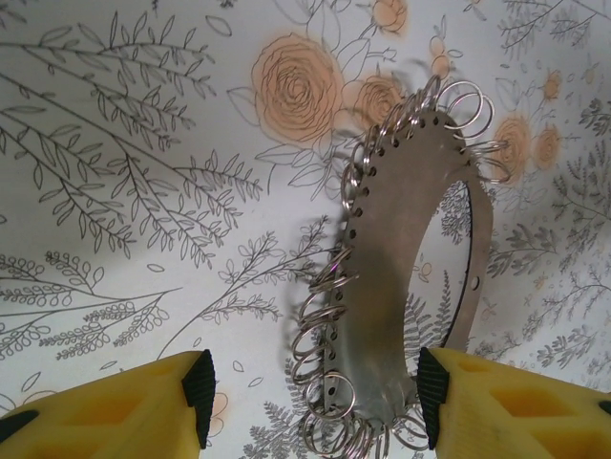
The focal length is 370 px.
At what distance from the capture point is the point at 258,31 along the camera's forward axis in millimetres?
131

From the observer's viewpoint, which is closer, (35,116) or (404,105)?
(35,116)

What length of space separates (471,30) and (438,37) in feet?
0.080

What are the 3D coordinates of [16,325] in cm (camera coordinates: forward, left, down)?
(11.0, 8.7, 2.8)

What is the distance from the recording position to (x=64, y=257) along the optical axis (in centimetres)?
11.3

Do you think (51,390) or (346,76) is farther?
(346,76)

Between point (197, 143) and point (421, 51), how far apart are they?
11.4 cm

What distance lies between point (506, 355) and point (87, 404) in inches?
10.93

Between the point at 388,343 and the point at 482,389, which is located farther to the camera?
the point at 388,343

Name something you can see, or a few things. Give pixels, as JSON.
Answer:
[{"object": "keyring", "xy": [402, 248]}]

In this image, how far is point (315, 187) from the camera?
0.155 metres

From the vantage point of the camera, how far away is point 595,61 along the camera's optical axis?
0.253 metres

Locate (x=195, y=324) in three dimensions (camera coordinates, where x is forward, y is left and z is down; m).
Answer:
(0.139, 0.043, 0.035)

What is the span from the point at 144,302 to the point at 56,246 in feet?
0.107

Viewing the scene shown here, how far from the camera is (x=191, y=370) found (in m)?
0.079

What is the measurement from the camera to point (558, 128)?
0.246 metres

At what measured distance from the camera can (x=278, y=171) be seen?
145mm

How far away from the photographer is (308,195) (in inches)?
6.08
